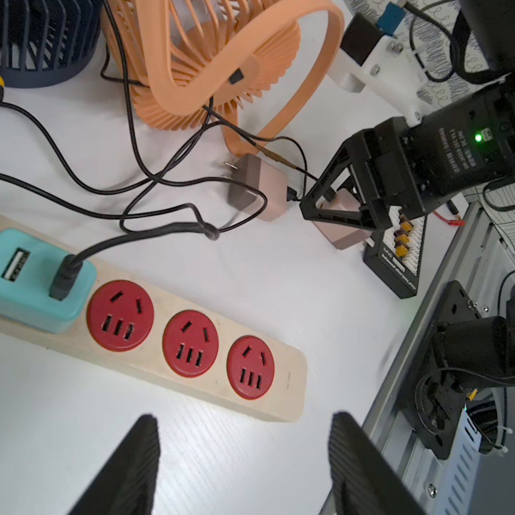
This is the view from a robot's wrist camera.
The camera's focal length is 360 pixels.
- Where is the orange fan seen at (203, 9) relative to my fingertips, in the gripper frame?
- left by 0.026 m, then up by 0.101 m, then forward by 0.198 m
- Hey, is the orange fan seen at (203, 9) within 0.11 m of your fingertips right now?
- no
